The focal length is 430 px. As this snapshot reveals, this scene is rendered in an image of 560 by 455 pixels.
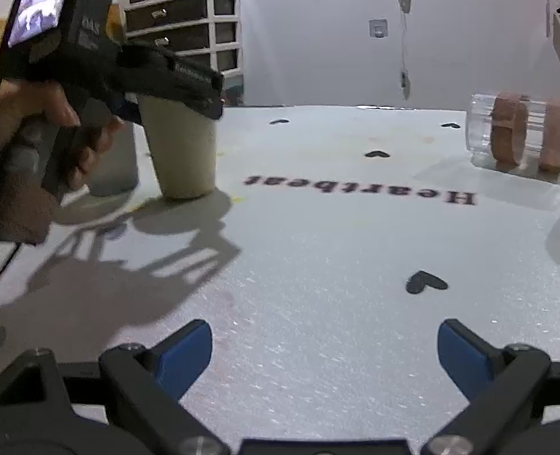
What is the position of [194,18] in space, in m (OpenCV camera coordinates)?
(-0.268, -0.614, 1.146)

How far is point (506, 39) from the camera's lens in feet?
3.29

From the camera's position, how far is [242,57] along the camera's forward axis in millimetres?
1363

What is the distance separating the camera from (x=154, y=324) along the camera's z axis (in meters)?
0.23

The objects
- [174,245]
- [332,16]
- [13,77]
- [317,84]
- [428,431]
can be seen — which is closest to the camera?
[428,431]

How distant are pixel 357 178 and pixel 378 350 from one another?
9.05 inches

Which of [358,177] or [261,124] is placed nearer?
[358,177]

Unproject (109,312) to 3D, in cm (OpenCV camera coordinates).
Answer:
(-10.6, 5.2, 24.6)

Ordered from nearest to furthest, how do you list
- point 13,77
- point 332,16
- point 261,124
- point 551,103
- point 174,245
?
1. point 13,77
2. point 174,245
3. point 551,103
4. point 261,124
5. point 332,16

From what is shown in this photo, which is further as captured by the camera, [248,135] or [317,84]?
[317,84]

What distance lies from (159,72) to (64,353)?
0.595 ft

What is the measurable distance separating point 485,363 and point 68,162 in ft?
0.87

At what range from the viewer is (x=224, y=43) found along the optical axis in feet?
4.12

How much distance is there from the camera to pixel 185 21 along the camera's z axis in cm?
115.6

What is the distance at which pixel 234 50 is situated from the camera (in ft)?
4.31

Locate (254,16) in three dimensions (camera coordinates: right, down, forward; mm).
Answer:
(-98, -693, 1288)

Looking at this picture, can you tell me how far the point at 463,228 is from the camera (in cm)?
29.3

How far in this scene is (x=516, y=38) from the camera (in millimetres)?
985

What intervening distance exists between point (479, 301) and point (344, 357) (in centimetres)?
8.5

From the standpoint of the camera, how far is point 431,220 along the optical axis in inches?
12.13

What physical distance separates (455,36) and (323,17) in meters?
0.41

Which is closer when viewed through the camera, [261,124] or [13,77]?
[13,77]

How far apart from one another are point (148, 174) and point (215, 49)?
0.87 m
